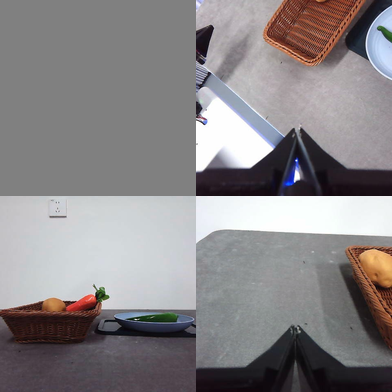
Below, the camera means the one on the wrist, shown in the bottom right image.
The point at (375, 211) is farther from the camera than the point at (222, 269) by 9.4in.
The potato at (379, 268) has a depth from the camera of 13.7in.
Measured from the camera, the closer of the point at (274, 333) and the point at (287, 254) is the point at (274, 333).
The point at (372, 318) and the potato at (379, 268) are 3.9in apart.
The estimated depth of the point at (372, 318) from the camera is 12.5in.
